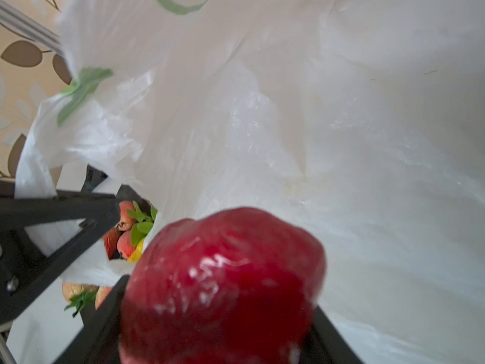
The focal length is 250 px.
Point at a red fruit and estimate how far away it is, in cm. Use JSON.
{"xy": [225, 285], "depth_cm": 6.4}
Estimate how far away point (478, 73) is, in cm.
19.1
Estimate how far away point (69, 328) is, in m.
0.43
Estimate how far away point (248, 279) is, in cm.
6.4
